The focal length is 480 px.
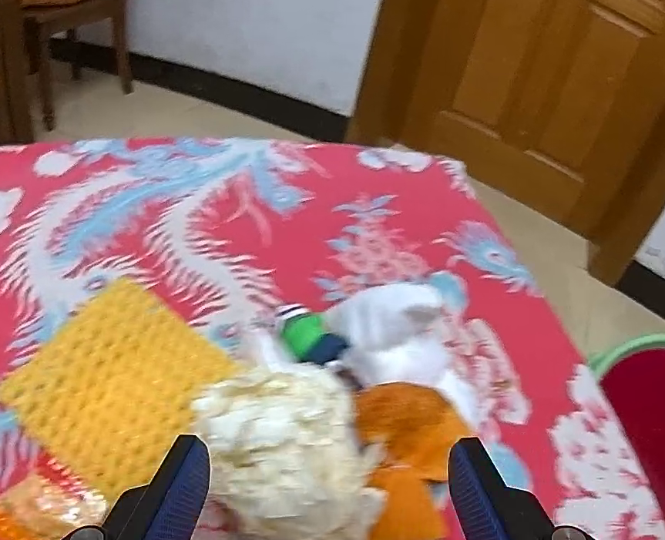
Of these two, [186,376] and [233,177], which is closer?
[186,376]

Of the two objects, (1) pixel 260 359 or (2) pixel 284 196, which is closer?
(1) pixel 260 359

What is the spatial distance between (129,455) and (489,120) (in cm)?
157.2

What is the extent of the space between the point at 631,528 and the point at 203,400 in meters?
0.229

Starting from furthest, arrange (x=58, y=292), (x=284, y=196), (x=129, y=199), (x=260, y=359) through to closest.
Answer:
(x=284, y=196) > (x=129, y=199) > (x=58, y=292) > (x=260, y=359)

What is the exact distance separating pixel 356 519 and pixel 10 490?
13.5 cm

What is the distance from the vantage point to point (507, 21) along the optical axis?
1274 millimetres

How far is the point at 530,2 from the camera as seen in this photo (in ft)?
3.955

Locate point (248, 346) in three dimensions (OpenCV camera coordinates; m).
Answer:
(-0.036, 0.032, 0.201)

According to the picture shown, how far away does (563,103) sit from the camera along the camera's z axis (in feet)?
4.363

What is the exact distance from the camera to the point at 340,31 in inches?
53.46

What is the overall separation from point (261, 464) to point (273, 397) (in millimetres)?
23

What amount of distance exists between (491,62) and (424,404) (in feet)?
4.863

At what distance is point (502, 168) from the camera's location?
1544mm

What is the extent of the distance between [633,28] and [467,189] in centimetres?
122.3

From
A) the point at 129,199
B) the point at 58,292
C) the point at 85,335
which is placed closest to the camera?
the point at 85,335

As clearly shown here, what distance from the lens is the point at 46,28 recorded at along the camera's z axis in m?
1.186

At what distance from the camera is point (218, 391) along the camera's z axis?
141mm

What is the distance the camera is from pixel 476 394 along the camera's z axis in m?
0.241

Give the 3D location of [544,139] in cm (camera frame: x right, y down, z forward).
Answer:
(69.4, -44.7, 142.5)

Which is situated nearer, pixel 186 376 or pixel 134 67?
pixel 186 376

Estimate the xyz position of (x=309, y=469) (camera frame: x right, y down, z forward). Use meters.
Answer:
(-0.007, 0.060, 0.134)

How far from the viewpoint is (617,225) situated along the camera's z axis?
127.8cm
